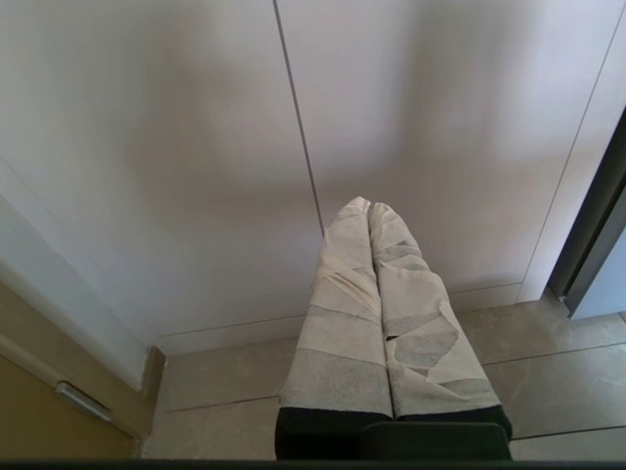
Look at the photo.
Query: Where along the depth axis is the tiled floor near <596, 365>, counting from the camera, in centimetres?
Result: Around 98.2cm.
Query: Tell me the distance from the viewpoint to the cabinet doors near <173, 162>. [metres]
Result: Around 0.668m.
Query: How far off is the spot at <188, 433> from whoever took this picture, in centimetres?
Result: Around 99.4cm.
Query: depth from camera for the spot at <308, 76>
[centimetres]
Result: Around 58.7cm.
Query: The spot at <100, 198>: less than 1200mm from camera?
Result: Yes.
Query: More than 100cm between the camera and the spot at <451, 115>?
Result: No.
